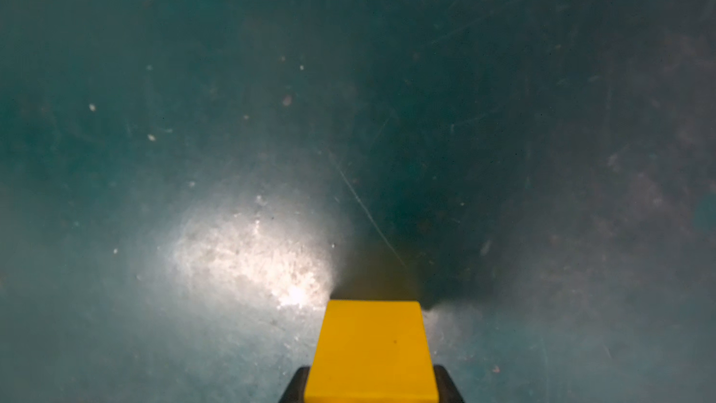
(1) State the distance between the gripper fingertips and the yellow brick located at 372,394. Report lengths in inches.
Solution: 0.9 in.
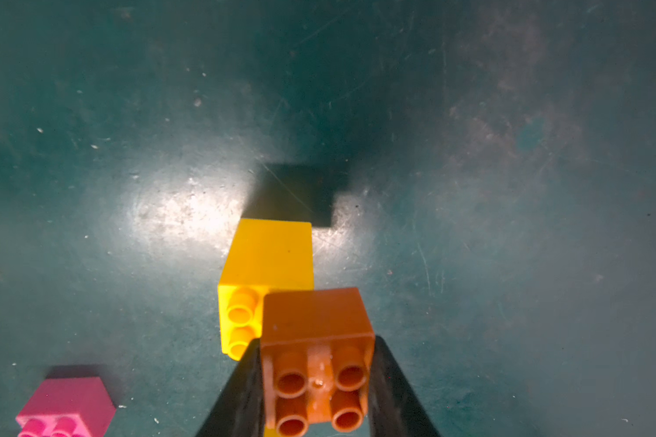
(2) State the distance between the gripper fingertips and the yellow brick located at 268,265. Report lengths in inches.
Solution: 1.2 in.
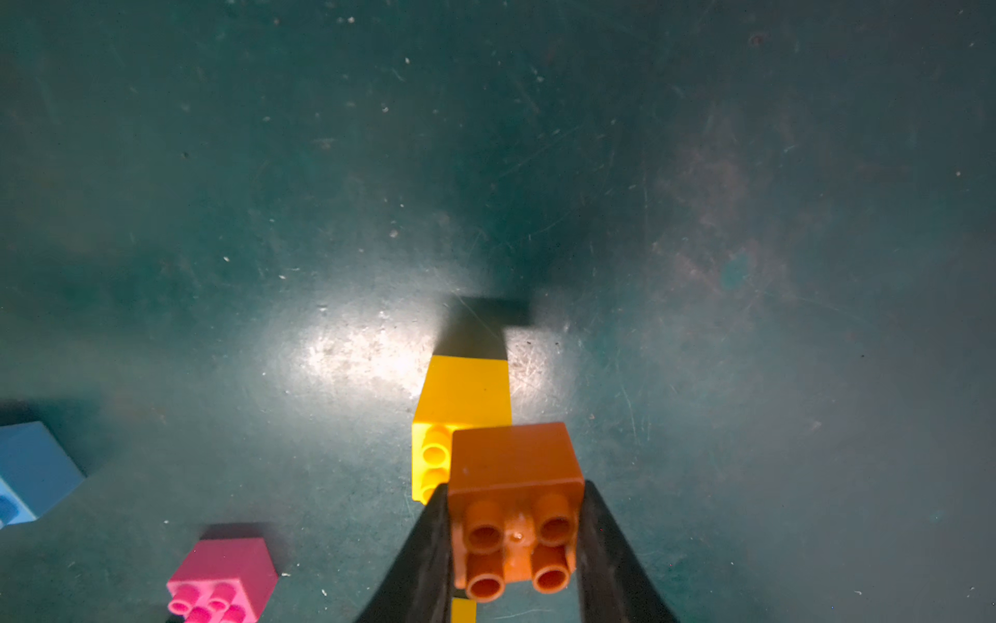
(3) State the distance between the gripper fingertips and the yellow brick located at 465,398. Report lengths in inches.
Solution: 1.5 in.
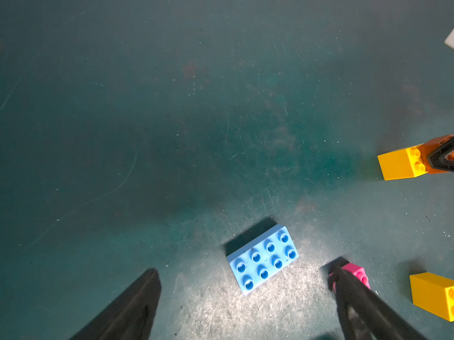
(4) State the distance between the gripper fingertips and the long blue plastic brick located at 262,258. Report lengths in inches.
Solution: 3.5 in.
